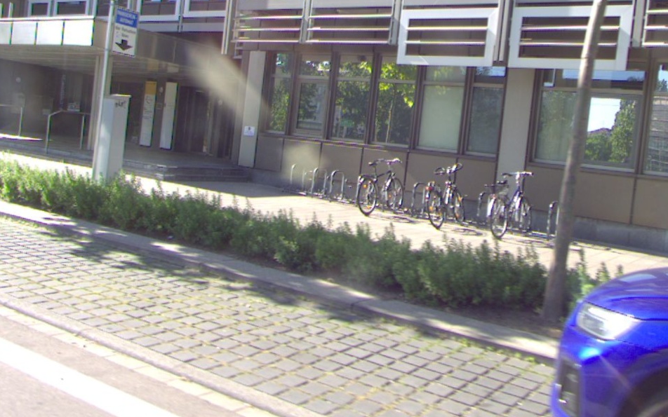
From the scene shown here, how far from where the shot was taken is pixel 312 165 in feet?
56.3

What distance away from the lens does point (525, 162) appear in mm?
13763

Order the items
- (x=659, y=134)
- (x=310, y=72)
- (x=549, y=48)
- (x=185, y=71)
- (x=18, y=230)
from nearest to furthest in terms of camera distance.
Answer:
(x=18, y=230) < (x=659, y=134) < (x=549, y=48) < (x=310, y=72) < (x=185, y=71)

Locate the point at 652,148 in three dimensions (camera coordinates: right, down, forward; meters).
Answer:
(5.90, -1.06, 12.37)

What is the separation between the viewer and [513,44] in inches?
504

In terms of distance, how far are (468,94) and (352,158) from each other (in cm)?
328

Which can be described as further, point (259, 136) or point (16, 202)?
point (259, 136)

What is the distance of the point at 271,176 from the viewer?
18.1 meters

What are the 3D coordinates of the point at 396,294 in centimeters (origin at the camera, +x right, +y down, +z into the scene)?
(67, 86, 728)

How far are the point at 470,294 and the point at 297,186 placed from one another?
11161 mm

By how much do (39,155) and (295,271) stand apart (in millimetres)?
13929

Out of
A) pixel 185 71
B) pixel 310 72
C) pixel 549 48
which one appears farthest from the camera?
pixel 185 71

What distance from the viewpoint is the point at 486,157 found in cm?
1444

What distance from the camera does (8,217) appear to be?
32.1 ft

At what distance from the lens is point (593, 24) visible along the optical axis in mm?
6182

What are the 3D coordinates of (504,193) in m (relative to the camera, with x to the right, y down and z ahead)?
(3.51, -0.30, 14.03)

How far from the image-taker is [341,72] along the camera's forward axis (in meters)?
16.9

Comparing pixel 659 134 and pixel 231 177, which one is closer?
pixel 659 134

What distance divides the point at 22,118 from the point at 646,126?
787 inches

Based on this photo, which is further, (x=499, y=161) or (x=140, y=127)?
(x=140, y=127)

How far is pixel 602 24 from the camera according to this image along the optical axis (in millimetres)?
6185

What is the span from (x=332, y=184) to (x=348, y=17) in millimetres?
3542

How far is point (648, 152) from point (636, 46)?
6.78 ft
